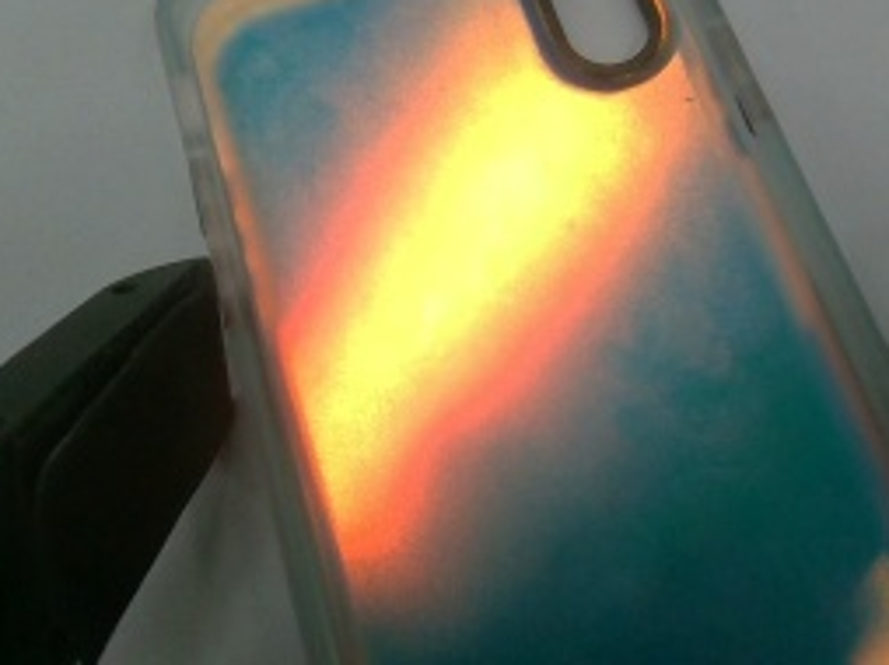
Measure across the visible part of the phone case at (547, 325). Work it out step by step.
True span ≈ 8.1 cm
Endpoints: (238, 415), (833, 242)
Apparent span = √((833 - 238)² + (415 - 242)²) = 620 px
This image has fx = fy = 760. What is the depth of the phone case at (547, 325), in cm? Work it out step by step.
Distance = focal length × true span / apparent span = 760 × 8.1 / 620 = 9.9 cm
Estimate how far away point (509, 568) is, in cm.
9.2
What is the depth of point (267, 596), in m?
0.091
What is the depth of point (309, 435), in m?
0.096
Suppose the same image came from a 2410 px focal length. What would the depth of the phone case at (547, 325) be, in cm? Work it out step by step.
Distance = focal length × true span / apparent span = 2410 × 8.1 / 620 = 31.5 cm
